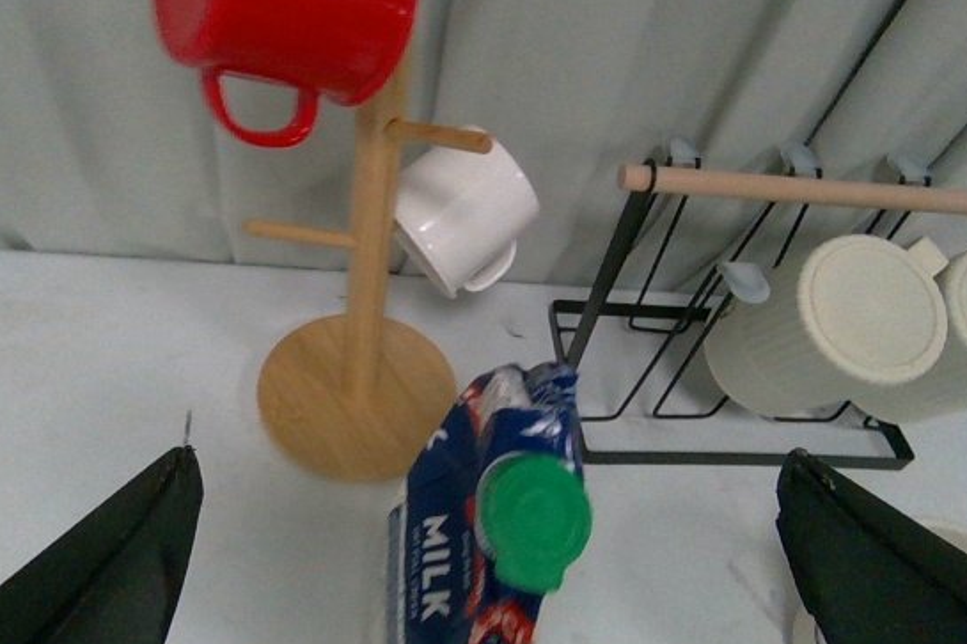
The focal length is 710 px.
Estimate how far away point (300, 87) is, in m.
0.245
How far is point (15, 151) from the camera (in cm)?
41.6
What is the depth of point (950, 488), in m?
0.450
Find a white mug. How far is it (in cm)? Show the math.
Position in the image: (850, 322)
Edges: (810, 252), (850, 398)
Size in the image = sqrt((850 - 810)^2 + (398 - 252)^2) = 151 px
Real size: about 7.1 cm
Depth = focal length * real size / size in the image = 710 * 7.1 / 151 = 33.4 cm
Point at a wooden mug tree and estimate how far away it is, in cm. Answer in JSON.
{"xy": [353, 387], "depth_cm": 42.2}
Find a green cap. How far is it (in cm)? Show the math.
Position in the image: (536, 520)
Edges: (515, 457), (558, 587)
Size in the image = sqrt((558 - 515)^2 + (587 - 457)^2) = 137 px
Real size: about 3.4 cm
Depth = focal length * real size / size in the image = 710 * 3.4 / 137 = 17.6 cm
